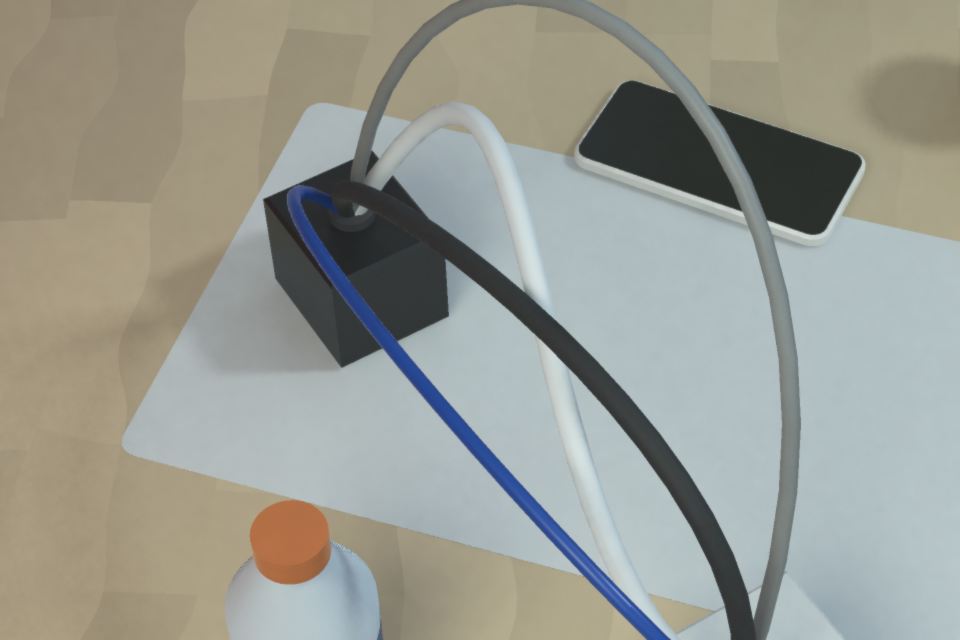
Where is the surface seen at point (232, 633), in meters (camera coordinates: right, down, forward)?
(-0.097, 0.123, 0.804)

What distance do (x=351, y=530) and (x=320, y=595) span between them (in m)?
0.18

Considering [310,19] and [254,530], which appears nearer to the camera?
[254,530]

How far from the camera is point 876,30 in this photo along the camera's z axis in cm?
118.5

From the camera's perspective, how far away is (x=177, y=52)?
1.19 m

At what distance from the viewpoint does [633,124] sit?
1128mm

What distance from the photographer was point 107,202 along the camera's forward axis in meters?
1.11

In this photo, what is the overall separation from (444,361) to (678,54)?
26.1cm

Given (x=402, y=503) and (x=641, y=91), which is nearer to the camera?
(x=402, y=503)

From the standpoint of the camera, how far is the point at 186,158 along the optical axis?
1133 mm

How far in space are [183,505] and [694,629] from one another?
10.54 inches

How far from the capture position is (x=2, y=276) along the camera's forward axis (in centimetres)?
108.0

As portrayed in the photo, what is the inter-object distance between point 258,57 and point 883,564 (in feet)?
1.56

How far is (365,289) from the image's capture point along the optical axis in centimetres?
99.9

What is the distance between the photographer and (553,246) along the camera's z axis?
108.2 cm

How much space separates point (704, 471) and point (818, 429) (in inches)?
2.45

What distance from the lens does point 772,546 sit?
2.595 ft

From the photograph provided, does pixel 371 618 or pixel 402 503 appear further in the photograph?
pixel 402 503

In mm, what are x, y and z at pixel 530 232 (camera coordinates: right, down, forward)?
(20, -35, 826)

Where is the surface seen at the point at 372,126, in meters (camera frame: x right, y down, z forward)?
(-0.049, -0.088, 0.937)

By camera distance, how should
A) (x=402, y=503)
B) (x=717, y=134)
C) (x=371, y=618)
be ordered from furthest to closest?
(x=402, y=503), (x=371, y=618), (x=717, y=134)

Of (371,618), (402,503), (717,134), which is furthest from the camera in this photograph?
(402,503)

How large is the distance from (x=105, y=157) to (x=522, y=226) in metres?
0.39
